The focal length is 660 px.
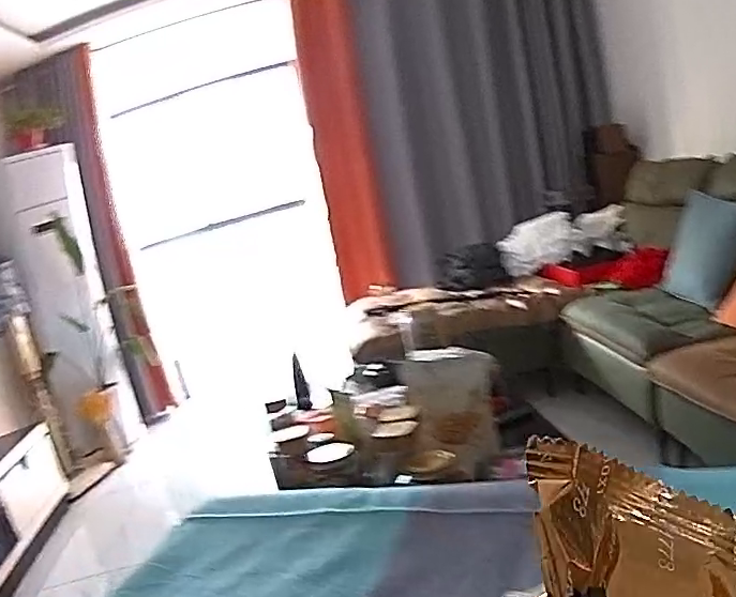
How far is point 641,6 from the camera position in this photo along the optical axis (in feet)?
10.334

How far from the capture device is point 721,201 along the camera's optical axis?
2.104 metres

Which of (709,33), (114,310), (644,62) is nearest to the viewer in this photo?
(709,33)

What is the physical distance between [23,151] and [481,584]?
386.2cm

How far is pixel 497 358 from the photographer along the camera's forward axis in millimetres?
2415

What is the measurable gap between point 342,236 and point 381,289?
0.435 metres

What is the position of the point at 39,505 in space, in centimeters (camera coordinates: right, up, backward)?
(-150.6, -78.4, -257.1)

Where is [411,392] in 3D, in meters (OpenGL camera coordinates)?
(0.084, -0.178, -1.244)

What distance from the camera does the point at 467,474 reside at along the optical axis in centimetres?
107.3

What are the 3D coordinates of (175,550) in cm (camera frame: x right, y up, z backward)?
(-15.6, -18.1, -46.8)

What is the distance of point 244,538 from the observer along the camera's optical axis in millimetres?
458

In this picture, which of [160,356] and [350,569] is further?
[160,356]

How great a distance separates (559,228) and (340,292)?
1.350m

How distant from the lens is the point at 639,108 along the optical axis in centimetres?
339.2

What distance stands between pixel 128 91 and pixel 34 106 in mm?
602

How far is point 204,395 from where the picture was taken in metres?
4.059

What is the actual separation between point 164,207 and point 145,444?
1.446m

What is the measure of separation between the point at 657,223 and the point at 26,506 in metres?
2.966

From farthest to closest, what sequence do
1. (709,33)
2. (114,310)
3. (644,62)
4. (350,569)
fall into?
(114,310)
(644,62)
(709,33)
(350,569)

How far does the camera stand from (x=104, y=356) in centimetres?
347.6

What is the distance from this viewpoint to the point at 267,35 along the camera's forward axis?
3.866m

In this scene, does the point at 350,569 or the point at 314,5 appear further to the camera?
the point at 314,5
